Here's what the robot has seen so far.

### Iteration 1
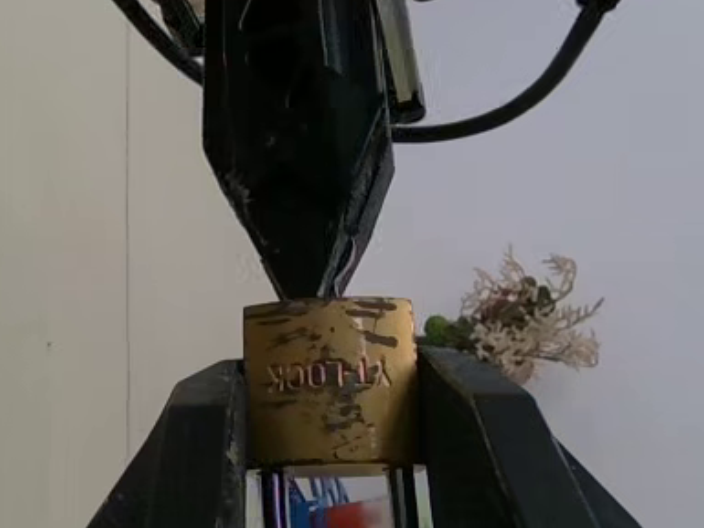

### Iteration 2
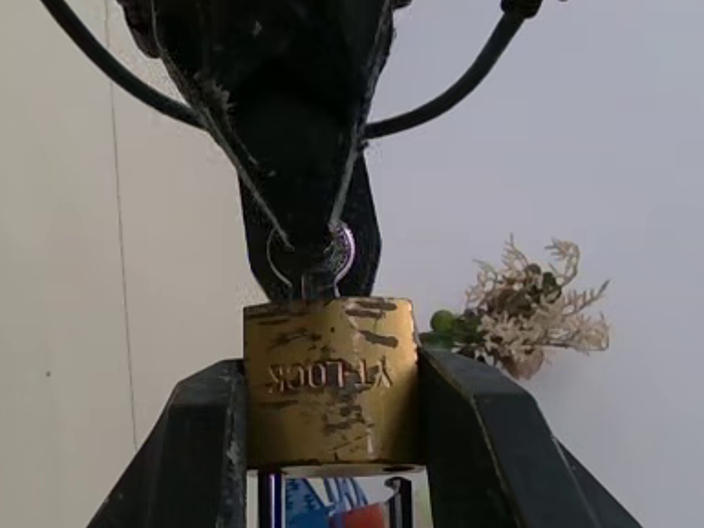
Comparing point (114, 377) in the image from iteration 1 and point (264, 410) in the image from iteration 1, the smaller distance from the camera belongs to point (264, 410) in the image from iteration 1.
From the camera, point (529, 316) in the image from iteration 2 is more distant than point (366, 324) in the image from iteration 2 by 63.2 cm.
